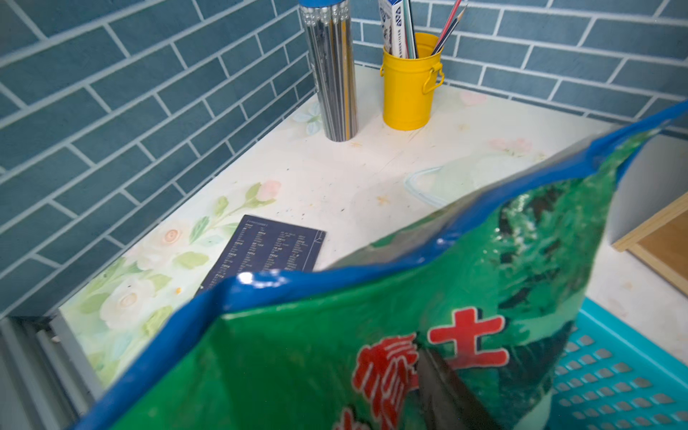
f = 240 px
wrist cam: the basket seen at column 615, row 376 above or below the jaws' center line, how far
Give it in metres.
=> 0.098 down
Ignoring left-right and up-down, how far ahead of the fingers along the approach axis is the basket seen at column 615, row 376, in metres?
=> 0.058
how much do we shift the wrist sideways to center the fingers on the basket seen at column 615, row 376
Give it in metres.
=> 0.211 to the right
Left or right: which way must the jaws travel to line up with the book seen at column 267, row 249?
=> left
Work out how far the book seen at column 267, row 249 is from the camera's viewpoint. Give it in metres.
=> 0.342
